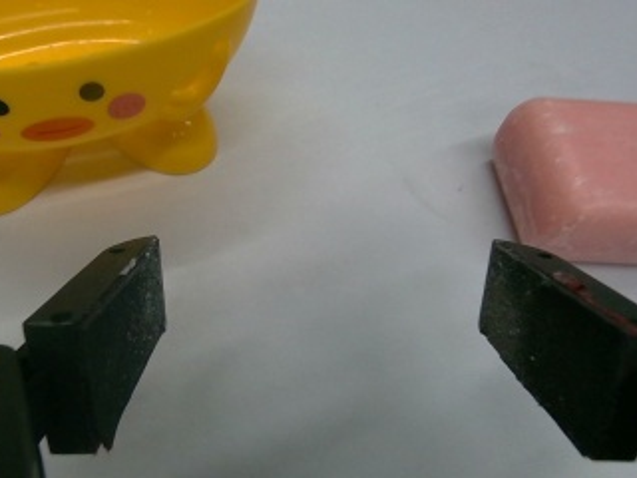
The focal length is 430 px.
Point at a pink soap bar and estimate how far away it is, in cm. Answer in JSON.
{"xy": [598, 160], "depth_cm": 12.8}
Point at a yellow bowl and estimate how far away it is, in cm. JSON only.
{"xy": [2, 82], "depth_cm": 9.1}
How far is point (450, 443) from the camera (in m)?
0.11
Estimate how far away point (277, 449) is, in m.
0.11
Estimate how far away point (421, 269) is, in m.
0.14
